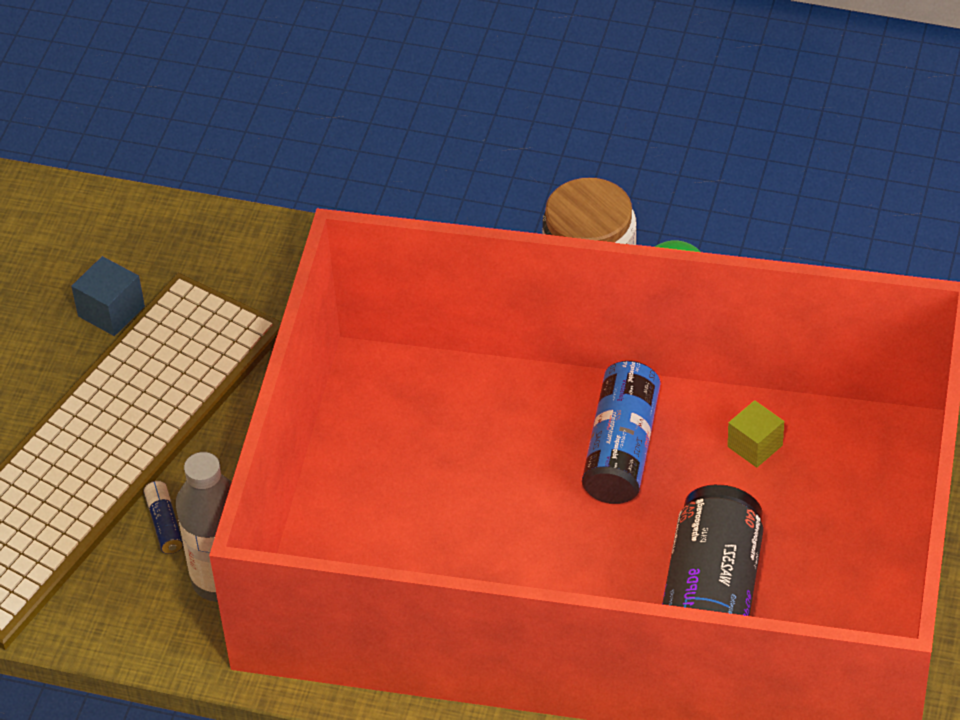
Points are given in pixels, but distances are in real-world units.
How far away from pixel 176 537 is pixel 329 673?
8.14 inches

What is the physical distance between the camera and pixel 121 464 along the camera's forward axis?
2.708m

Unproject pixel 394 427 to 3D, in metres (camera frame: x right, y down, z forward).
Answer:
(-0.080, 0.063, 2.741)

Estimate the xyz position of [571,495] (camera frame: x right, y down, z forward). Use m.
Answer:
(0.084, 0.124, 2.681)

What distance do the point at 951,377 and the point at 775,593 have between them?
25.0 cm

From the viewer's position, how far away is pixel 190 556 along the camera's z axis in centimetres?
258.6

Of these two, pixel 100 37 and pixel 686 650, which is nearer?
pixel 686 650

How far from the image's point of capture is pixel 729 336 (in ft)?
8.876

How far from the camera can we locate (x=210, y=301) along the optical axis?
2.833 m

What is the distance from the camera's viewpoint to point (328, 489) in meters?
2.697

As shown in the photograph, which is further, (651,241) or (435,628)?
(651,241)

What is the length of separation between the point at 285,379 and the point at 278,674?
260 millimetres

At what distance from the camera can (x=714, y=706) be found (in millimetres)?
2474

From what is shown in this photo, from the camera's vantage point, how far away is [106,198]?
2.950 meters

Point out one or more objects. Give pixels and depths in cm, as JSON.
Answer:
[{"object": "can", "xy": [621, 432], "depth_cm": 265.8}, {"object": "battery", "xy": [163, 517], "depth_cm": 266.2}]

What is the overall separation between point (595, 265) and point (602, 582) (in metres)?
0.289

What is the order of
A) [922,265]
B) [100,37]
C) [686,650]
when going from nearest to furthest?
[686,650] → [922,265] → [100,37]

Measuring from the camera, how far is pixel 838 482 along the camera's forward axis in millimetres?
2678
